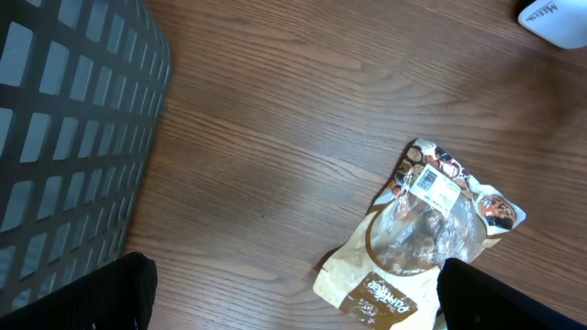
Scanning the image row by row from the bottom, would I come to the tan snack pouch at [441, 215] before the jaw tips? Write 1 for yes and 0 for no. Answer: 0
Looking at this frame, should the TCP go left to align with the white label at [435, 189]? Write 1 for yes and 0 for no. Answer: 0
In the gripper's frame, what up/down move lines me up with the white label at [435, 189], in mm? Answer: 105 millimetres down
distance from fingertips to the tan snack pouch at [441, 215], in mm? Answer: roughly 303 millimetres
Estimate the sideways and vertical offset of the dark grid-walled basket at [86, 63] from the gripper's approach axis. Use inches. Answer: 5 inches left; 2 inches up
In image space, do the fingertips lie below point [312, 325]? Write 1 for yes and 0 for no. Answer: 0
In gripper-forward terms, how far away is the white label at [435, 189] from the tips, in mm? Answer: roughly 230 millimetres
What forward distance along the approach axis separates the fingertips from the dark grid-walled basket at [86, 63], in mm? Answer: roughly 118 millimetres
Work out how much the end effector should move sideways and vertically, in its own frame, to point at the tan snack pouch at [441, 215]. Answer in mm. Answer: 171 millimetres right; 131 millimetres down
